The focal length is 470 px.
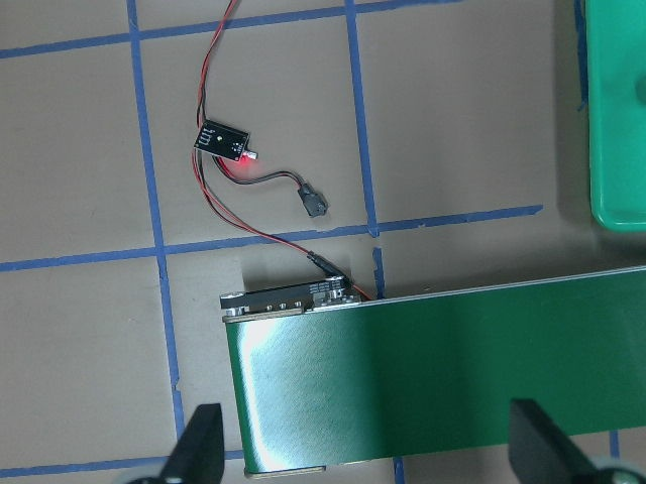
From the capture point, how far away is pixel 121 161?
1.713 ft

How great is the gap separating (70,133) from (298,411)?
15.45 inches

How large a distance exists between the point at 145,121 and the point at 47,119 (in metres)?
0.111

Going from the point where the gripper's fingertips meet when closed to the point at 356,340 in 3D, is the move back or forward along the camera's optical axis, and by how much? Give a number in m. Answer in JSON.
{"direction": "forward", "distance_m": 0.286}

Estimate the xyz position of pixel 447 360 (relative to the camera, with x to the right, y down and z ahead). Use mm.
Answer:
(116, 111, 445)

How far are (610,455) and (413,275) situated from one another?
0.295 meters

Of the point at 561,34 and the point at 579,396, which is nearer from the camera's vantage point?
the point at 579,396

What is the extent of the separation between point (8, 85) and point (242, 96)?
0.265 metres

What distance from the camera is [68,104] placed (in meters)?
0.521

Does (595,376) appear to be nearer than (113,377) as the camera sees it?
Yes

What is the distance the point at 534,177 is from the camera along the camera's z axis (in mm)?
510

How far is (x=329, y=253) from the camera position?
1.700 feet

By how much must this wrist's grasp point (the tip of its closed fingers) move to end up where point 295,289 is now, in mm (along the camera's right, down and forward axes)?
(-43, -12, 306)

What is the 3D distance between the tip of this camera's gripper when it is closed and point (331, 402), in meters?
0.304

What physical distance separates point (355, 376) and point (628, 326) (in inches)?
10.30

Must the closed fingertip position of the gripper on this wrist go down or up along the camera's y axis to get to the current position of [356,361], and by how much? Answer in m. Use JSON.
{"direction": "down", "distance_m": 0.055}

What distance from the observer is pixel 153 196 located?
1.714ft

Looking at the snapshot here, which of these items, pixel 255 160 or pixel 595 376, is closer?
pixel 595 376

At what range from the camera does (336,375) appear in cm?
44.8

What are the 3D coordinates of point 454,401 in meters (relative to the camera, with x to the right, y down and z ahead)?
(0.123, 0.151, 0.446)

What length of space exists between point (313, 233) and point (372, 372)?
0.163 meters

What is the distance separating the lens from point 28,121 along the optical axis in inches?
20.61

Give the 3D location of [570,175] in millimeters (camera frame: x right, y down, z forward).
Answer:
(266, -74, 509)

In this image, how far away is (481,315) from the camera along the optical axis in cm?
44.3

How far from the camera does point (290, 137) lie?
0.515m
